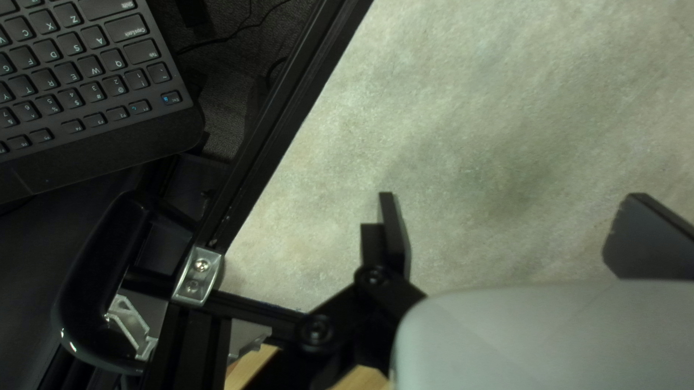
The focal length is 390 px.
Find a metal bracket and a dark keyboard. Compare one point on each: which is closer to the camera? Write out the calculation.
Metal bracket: at (196, 279), depth ≈ 23.9 cm
Dark keyboard: at (90, 76), depth ≈ 31.6 cm
Depths: 23.9 < 31.6
Closer to the camera: metal bracket
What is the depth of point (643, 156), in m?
0.263
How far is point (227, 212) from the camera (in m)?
0.229
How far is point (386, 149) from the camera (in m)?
0.223
